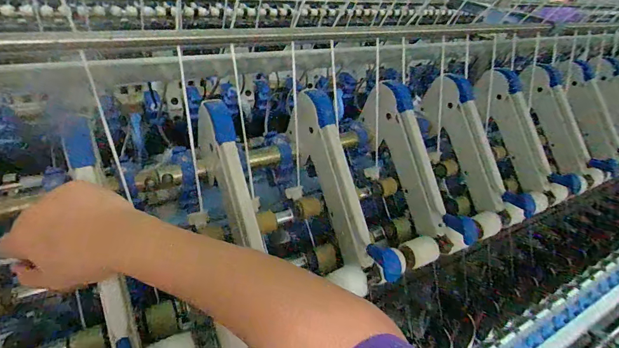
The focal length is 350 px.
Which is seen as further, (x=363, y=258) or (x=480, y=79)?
(x=480, y=79)

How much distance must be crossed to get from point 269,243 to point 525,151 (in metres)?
0.54

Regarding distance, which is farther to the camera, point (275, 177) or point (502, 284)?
point (502, 284)

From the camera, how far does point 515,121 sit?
71.9cm

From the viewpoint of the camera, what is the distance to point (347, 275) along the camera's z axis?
1.506 feet

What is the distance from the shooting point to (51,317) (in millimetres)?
369

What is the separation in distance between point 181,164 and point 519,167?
63.2 cm

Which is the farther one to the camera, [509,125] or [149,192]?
[509,125]

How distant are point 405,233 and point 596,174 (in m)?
0.60

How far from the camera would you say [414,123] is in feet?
1.74

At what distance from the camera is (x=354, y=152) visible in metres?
0.61

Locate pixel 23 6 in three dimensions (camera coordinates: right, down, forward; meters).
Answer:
(-0.411, -0.241, 0.510)

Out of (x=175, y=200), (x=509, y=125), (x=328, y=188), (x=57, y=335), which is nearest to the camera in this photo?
(x=57, y=335)

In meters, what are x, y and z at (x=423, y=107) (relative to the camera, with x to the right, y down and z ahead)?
(0.221, -0.130, 0.687)

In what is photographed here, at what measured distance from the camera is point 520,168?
2.302ft

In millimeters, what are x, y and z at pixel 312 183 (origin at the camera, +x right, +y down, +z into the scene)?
(4, 14, 509)

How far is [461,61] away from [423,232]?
381 millimetres

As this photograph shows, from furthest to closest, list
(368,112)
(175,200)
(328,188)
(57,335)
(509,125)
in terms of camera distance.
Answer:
(509,125) → (368,112) → (328,188) → (175,200) → (57,335)

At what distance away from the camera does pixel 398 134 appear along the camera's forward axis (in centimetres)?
55.1

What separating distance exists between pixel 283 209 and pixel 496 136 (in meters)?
0.49

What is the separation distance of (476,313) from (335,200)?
442 millimetres

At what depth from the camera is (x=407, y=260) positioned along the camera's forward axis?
0.51m

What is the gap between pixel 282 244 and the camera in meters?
0.51
